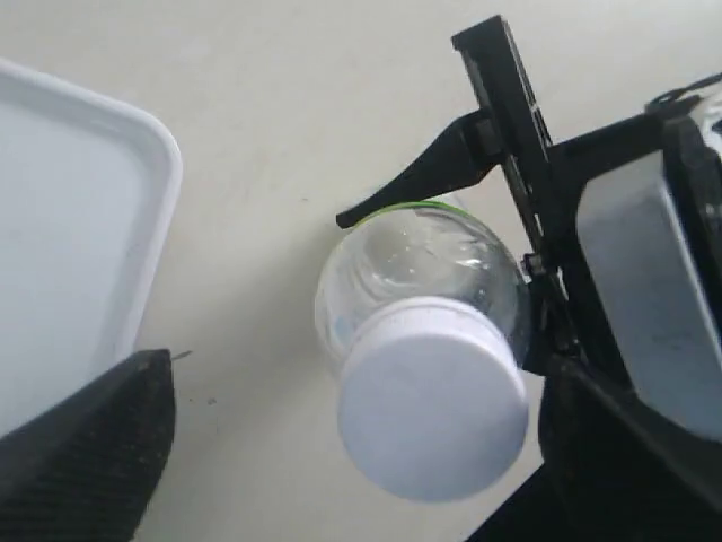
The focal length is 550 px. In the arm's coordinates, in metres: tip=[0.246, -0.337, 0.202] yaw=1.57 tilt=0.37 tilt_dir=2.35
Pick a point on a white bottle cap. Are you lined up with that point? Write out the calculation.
White bottle cap: at (434, 407)
Spot straight below the gripper: (364, 391)
Gap right in the image ~ 0.015 m
Gap up in the image ~ -0.003 m
Image right, in the arm's axes = (cos(yaw), sin(yaw)) = (cos(1.57), sin(1.57)) = (0.001, 1.000)
Image up, in the arm's axes = (-sin(yaw), cos(yaw)) = (-1.000, 0.001)
Move = gap right * image right + gap up * image up = 0.015 * (0.001, 1.000) + (-0.003) * (-1.000, 0.001) = (0.003, 0.015) m
Goal = tip + move = (0.246, -0.337) + (0.003, 0.015) = (0.249, -0.322) m
Distance to move = sqrt(0.003**2 + 0.015**2) = 0.015 m
Lined up (within 0.02 m)? 0.015 < 0.02, so yes
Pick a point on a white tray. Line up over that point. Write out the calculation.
White tray: at (91, 166)
Spot straight below the gripper: (364, 391)
Gap right in the image ~ -0.090 m
Gap up in the image ~ 0.055 m
Image right, in the arm's axes = (cos(yaw), sin(yaw)) = (cos(1.57), sin(1.57)) = (0.001, 1.000)
Image up, in the arm's axes = (-sin(yaw), cos(yaw)) = (-1.000, 0.001)
Move = gap right * image right + gap up * image up = -0.090 * (0.001, 1.000) + 0.055 * (-1.000, 0.001) = (-0.055, -0.090) m
Goal = tip + move = (0.246, -0.337) + (-0.055, -0.090) = (0.191, -0.427) m
Distance to move = sqrt((-0.055)**2 + (-0.090)**2) = 0.105 m
Lined up to begin with (within 0.02 m)? 0.105 >= 0.02, so no
